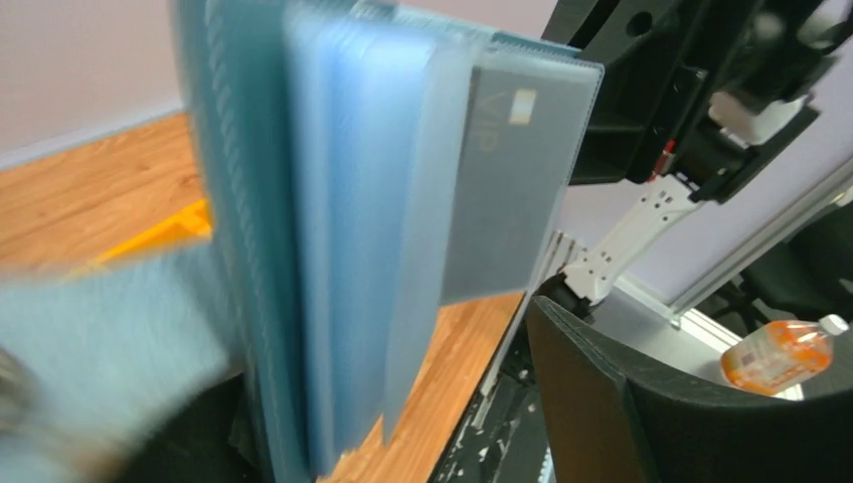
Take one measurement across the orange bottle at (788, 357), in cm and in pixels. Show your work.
True size: about 11.0 cm
Edges: (772, 321), (800, 382)
Size in the image = sqrt((800 - 772)^2 + (382 - 321)^2) = 67 px
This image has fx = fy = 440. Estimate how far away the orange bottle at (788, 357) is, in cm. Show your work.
Depth = focal length * true size / size in the image = 440 * 11.0 / 67 = 72.2 cm
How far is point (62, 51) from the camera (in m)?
0.587
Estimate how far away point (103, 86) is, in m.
0.659
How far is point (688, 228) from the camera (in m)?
0.820
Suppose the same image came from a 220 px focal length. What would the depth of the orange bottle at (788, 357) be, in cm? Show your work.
Depth = focal length * true size / size in the image = 220 * 11.0 / 67 = 36.1 cm
